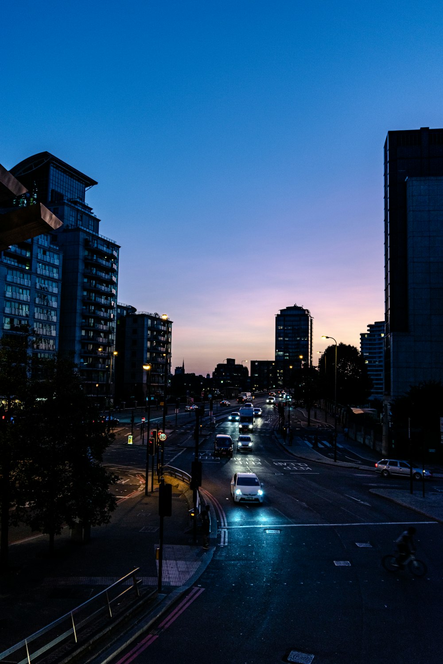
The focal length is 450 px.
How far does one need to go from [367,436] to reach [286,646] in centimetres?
4764

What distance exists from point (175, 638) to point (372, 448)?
4522cm

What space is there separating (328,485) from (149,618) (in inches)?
821

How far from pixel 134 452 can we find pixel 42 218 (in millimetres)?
43138

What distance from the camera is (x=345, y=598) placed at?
1256cm

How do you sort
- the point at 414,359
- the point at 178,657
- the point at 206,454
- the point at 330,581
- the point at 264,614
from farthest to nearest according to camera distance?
1. the point at 414,359
2. the point at 206,454
3. the point at 330,581
4. the point at 264,614
5. the point at 178,657

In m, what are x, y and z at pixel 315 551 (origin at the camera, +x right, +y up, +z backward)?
(3.47, -8.09, -16.70)

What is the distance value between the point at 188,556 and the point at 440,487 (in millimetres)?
22022

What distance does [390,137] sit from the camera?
71.2m

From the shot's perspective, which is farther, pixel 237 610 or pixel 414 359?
pixel 414 359

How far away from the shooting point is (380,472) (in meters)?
36.0

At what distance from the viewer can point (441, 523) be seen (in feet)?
68.8

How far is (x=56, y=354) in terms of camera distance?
1812 cm

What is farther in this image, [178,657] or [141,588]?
[141,588]

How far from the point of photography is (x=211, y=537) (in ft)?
61.0

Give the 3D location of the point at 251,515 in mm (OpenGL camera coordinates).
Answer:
(1480, -8953, -22094)

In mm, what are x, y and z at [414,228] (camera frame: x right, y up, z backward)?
(27780, 14959, -65250)

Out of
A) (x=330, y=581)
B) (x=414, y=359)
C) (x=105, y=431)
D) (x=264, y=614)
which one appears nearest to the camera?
(x=264, y=614)

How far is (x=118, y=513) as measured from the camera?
75.4ft

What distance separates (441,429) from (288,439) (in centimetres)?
2812

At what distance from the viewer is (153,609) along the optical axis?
11.6 meters

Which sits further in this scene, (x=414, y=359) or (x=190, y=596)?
(x=414, y=359)

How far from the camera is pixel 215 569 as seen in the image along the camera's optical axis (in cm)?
1497
